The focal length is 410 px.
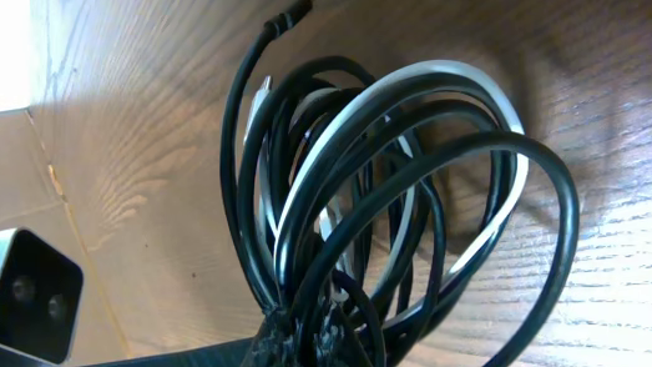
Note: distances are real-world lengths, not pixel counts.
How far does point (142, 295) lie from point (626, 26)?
0.62 meters

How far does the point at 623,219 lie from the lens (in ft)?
0.42

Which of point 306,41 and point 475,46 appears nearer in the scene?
point 475,46

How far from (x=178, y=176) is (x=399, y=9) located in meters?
0.26

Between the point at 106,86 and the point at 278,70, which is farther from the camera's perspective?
the point at 106,86

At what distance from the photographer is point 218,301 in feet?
1.23

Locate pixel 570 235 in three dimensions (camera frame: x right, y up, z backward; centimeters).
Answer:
(7.2, -1.5, -12.5)

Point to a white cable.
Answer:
[448, 66]

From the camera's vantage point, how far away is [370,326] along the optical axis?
0.12 meters

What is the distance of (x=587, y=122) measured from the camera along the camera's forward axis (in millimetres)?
126

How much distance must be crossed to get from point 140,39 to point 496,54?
0.29m

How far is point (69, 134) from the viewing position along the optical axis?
2.003 ft

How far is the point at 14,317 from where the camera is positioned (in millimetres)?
125

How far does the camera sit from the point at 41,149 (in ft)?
2.69

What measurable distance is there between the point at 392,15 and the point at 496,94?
0.06m

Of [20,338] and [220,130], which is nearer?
[20,338]

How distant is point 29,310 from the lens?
0.434 feet

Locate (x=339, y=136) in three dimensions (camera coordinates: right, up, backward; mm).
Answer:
(3, 12, -102)
